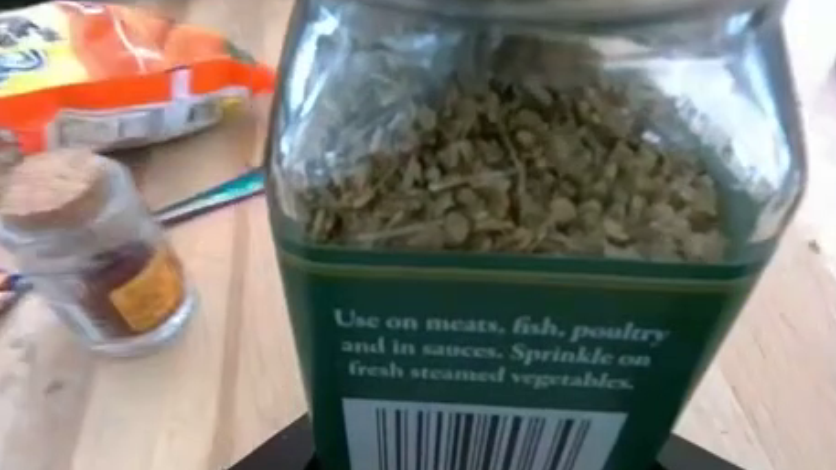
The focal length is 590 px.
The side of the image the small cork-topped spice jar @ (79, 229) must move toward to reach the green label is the right.
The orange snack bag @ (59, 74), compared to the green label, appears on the left side in the image.
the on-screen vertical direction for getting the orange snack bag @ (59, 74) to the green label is down
